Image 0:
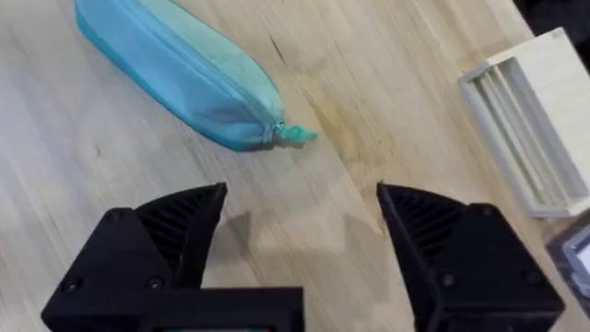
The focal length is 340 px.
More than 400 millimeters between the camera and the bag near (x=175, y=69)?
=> No
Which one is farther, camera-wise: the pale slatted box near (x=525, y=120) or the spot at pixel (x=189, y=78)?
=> The pale slatted box near (x=525, y=120)
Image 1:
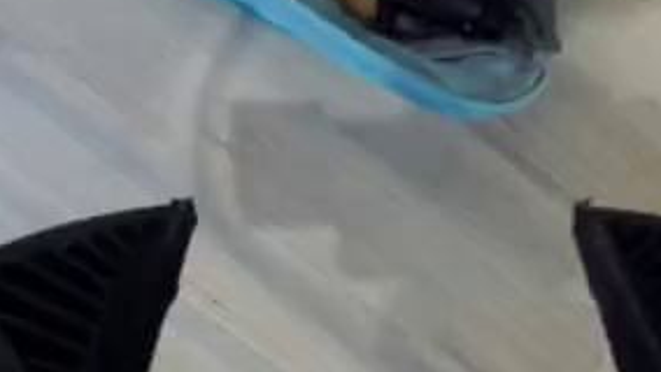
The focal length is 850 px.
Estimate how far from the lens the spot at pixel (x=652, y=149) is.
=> 373 millimeters
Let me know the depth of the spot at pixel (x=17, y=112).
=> 382 millimeters
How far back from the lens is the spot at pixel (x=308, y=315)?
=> 403 millimeters
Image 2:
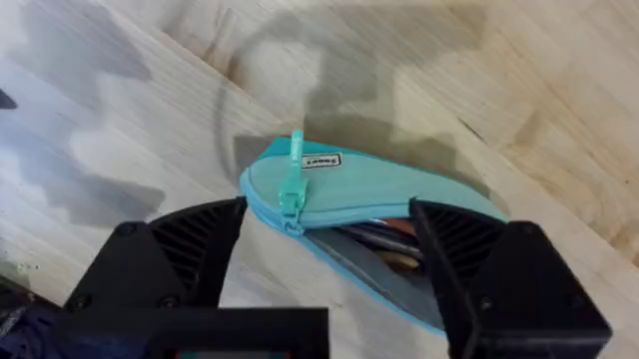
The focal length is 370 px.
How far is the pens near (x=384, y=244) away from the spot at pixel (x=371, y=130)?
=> 97 millimeters
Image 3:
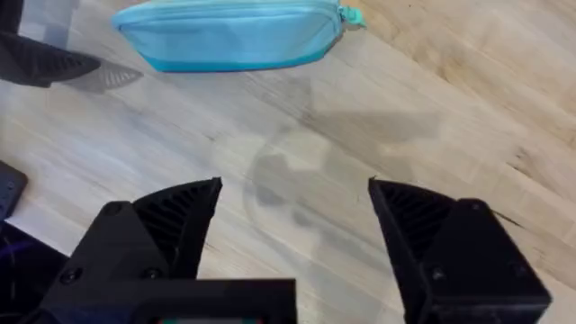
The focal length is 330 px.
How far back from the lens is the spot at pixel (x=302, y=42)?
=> 349 millimeters
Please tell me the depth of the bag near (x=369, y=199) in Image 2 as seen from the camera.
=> 235 millimeters
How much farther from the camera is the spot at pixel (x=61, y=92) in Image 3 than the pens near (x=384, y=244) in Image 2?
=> 109 millimeters
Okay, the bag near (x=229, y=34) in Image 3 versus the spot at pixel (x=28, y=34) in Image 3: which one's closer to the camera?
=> The bag near (x=229, y=34) in Image 3
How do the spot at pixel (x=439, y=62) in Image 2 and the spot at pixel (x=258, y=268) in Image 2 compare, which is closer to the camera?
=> The spot at pixel (x=439, y=62) in Image 2
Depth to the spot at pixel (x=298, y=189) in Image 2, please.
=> 231 millimeters
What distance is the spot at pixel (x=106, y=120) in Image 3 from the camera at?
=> 416 millimeters
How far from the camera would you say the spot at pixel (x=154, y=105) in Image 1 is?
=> 379 millimeters
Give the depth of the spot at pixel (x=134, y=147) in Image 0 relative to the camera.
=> 333 millimeters
